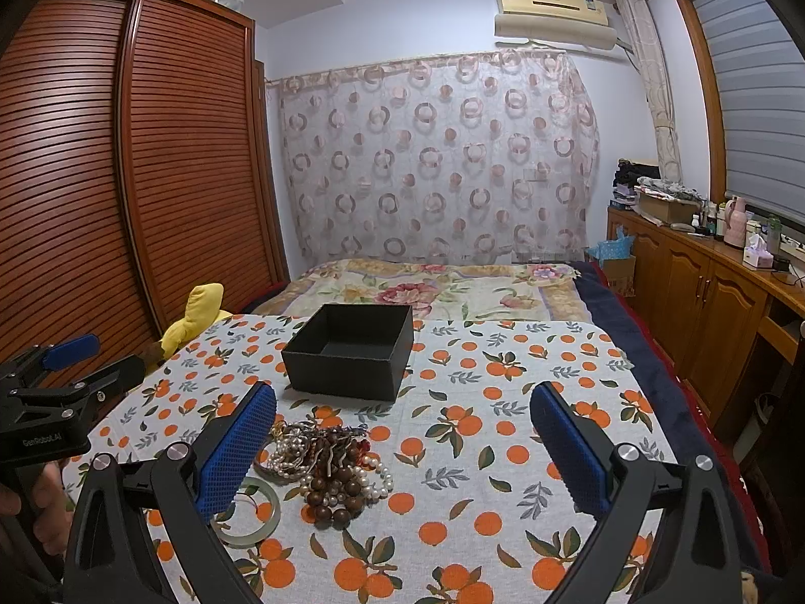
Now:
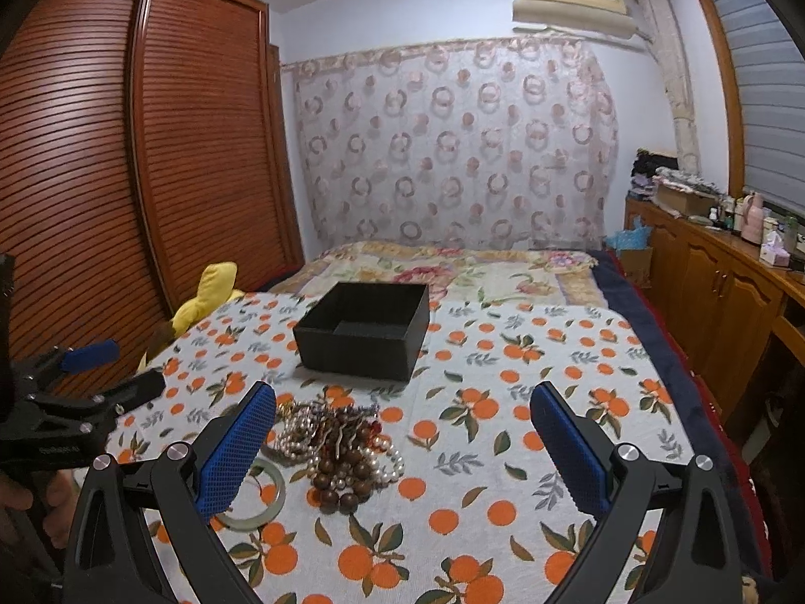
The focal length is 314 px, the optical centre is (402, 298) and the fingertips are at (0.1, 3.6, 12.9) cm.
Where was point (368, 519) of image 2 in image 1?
[361, 533]
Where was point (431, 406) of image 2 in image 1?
[417, 424]
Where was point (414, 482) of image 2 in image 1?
[403, 496]
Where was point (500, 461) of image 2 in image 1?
[484, 475]
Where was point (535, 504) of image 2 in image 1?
[520, 514]
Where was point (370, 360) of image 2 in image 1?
[357, 381]
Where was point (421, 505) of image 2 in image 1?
[411, 518]
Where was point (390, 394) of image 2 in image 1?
[377, 414]
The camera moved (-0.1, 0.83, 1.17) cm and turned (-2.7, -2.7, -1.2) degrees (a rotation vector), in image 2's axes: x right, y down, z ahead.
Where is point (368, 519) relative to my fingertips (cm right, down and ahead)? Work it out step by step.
Match in image 1: (361, 533)
Lens distortion: too large to triangulate
Depth ≈ 18.5 cm
Right of the camera ≈ -2.4 cm
Down from the camera ≈ 16.0 cm
From the fingertips = (right, down, depth) - fingertips = (-2.4, 16.0, 18.5) - (0.1, 3.6, 12.9) = (-2.5, 12.4, 5.6) cm
Between the fingers? no
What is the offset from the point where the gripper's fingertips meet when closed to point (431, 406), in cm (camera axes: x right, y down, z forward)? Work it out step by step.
Match in image 1: (417, 424)
Lens distortion: small
Without the rotation = (417, 424) rotated by (2.7, 2.7, 1.2) degrees = (429, 408)
Shift in x = 429 - 431 = -2 px, too small to triangulate
Depth ≈ 28.7 cm
Right of the camera ≈ 2.7 cm
Down from the camera ≈ 10.3 cm
From the fingertips = (right, down, depth) - fingertips = (2.7, 10.3, 28.7) - (0.1, 3.6, 12.9) = (2.6, 6.7, 15.8) cm
Between the fingers? no
